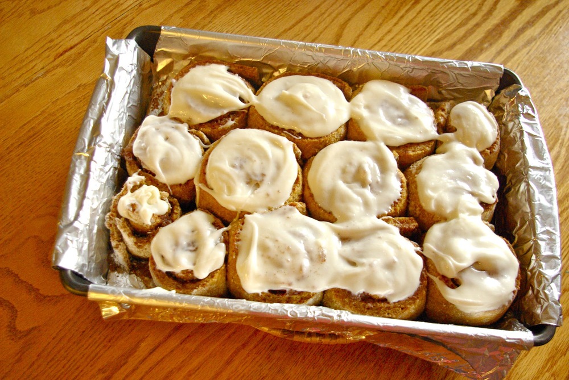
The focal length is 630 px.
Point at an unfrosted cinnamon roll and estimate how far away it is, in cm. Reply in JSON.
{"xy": [137, 223], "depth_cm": 39.3}
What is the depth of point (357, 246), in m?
0.389
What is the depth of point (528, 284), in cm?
39.2
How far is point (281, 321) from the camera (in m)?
0.364
